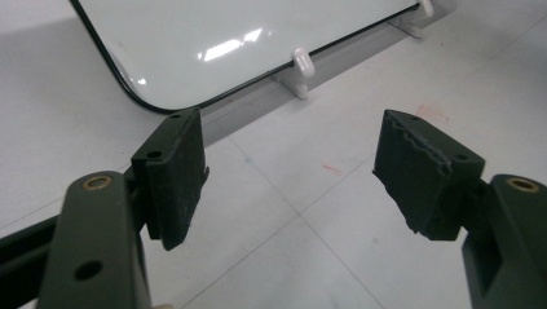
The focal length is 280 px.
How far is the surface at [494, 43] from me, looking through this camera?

Approximately 31.6cm

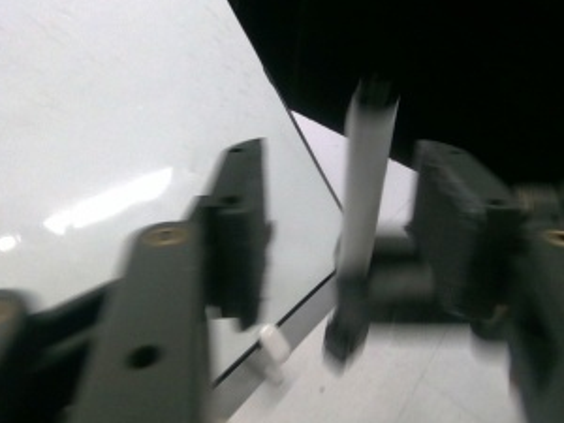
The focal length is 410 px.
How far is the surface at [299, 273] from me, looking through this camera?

Approximately 26.1cm

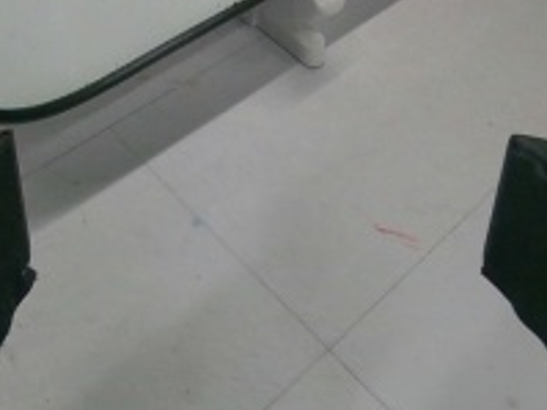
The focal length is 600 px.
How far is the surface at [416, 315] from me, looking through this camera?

Approximately 16.4cm

